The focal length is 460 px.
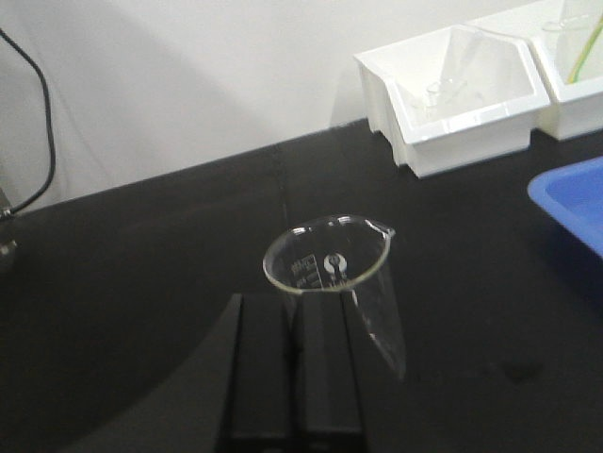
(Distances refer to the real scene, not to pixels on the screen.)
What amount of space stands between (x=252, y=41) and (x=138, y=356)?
1.658 feet

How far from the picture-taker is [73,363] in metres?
0.410

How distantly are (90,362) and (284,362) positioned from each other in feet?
1.234

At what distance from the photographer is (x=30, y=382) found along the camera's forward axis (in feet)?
1.321

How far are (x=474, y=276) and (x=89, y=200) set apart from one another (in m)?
0.626

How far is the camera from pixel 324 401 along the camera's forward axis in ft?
0.252

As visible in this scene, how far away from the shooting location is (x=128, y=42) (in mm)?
709

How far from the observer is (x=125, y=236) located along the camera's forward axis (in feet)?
2.006

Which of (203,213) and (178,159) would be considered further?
(178,159)

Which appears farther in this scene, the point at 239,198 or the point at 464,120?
the point at 239,198

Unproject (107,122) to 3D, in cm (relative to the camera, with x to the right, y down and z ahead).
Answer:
(-30.3, -14.0, 75.8)

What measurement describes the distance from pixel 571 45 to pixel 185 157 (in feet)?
1.952

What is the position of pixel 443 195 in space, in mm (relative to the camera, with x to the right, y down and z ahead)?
(156, -14, 493)

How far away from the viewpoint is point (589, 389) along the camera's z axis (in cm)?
27.0

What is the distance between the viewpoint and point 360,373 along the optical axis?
8.4cm

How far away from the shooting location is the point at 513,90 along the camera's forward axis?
527 millimetres

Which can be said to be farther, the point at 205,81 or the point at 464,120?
the point at 205,81

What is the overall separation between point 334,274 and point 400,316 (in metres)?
0.091

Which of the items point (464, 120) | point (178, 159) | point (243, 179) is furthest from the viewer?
point (178, 159)

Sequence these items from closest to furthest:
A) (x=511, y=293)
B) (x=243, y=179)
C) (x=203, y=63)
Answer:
1. (x=511, y=293)
2. (x=243, y=179)
3. (x=203, y=63)

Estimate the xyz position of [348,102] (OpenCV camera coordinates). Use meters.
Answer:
(0.088, -0.175, 0.769)

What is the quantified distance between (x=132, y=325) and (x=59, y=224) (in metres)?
0.352

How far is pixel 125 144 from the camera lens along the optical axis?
2.545 feet
